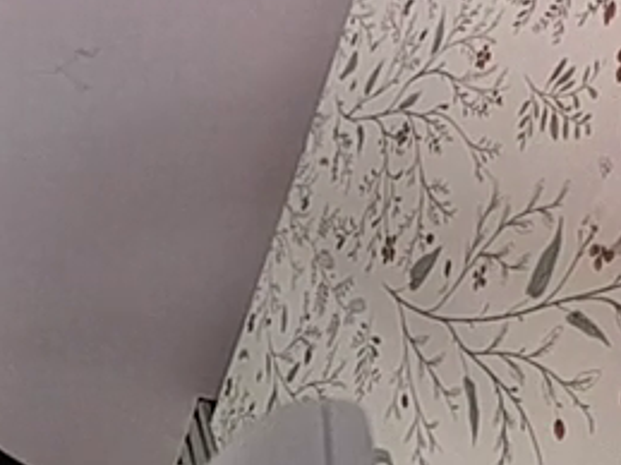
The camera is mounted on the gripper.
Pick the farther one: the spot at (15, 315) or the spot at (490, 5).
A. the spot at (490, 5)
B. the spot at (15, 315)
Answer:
B
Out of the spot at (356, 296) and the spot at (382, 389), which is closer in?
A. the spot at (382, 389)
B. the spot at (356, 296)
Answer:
A
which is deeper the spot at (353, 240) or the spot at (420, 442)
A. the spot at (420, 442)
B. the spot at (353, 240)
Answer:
B
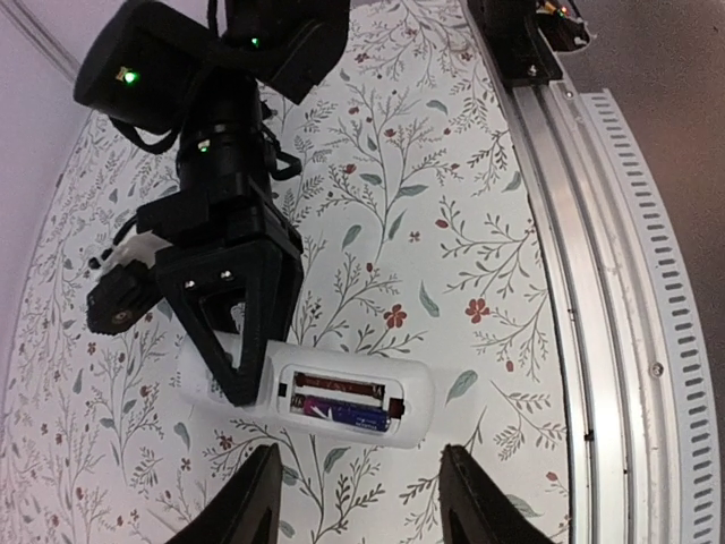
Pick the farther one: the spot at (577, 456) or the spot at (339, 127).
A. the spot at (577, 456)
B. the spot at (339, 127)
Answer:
B
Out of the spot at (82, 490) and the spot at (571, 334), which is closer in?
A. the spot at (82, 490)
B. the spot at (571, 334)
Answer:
B
